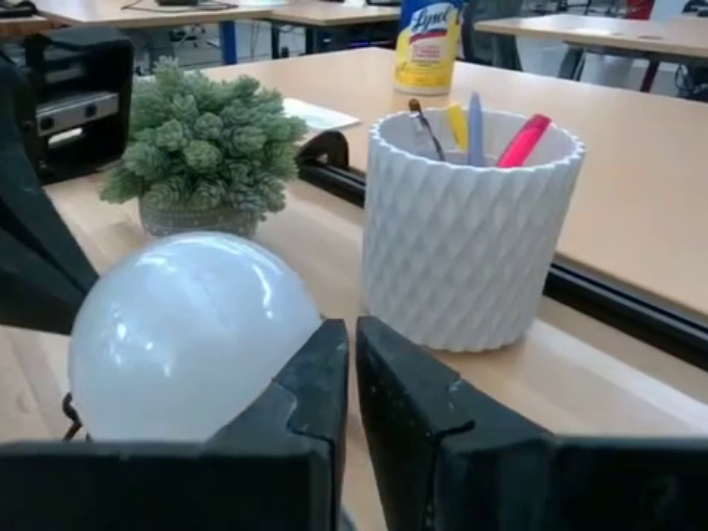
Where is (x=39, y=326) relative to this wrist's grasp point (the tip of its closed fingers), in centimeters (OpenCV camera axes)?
(-7.8, -0.3, 0.3)

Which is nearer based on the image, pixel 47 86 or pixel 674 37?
pixel 47 86

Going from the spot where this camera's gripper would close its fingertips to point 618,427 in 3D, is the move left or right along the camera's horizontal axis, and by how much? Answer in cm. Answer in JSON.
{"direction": "right", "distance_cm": 12.8}

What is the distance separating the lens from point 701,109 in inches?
34.00

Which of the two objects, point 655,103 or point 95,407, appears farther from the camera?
point 655,103

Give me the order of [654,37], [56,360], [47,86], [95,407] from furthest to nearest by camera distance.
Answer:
[654,37] > [56,360] > [47,86] > [95,407]

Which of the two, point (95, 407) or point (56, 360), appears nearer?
point (95, 407)

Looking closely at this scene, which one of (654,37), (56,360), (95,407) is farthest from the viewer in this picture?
(654,37)

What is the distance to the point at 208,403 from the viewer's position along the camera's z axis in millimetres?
95

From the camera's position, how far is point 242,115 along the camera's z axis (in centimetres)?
31.6

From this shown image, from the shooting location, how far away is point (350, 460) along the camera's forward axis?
222 millimetres

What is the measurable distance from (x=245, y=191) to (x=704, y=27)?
247.2cm

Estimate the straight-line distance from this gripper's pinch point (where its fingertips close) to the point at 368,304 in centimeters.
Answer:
20.8

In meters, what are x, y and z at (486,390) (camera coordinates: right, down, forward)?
(0.069, 0.066, 0.266)

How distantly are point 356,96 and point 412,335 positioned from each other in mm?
643

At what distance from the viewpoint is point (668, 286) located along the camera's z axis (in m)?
0.38

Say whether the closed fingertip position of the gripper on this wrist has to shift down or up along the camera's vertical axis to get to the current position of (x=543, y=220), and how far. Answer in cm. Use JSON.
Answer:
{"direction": "up", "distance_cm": 4.0}

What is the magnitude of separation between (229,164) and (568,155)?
0.20 meters

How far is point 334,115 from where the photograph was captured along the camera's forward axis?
0.72 m

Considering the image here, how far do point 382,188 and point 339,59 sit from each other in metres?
0.99

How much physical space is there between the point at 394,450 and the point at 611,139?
0.73 meters

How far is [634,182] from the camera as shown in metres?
0.56

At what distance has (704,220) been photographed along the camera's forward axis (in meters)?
0.48

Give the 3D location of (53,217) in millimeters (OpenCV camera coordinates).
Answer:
(-78, -12, 119)

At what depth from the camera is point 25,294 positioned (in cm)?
10.6

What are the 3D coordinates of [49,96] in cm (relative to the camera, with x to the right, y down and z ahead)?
(-11.5, -6.4, 17.3)

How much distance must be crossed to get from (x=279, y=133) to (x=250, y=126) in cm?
2.1
